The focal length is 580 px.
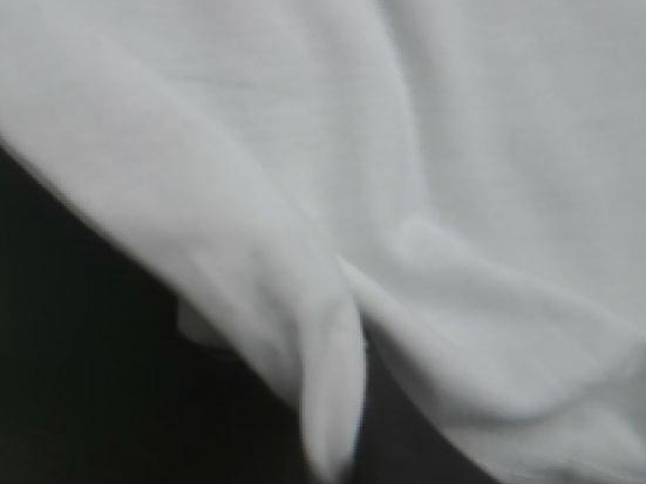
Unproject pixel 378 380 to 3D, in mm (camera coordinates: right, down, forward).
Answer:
(9, 22, 95)

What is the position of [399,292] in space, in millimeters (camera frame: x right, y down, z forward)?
(16, 10, 121)

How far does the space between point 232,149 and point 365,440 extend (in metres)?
0.058

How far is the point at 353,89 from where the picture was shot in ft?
0.391

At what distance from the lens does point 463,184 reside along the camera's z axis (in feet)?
0.420

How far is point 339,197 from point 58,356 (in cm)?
6.0

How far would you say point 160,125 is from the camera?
4.11 inches

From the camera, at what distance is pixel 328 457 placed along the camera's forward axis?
87 mm

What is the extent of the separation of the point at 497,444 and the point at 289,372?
2.21 inches

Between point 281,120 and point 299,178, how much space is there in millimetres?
12

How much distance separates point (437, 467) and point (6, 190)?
8.1 cm

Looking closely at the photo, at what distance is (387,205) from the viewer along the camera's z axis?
0.121m

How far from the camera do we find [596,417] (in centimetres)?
13.2

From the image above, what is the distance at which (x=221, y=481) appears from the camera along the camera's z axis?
0.068 meters

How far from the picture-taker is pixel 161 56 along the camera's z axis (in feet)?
0.358

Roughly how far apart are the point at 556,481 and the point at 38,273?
0.113 meters

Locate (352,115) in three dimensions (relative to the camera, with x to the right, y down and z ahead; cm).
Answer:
(0.6, -2.6, 11.9)

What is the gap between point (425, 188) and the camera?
0.412 feet
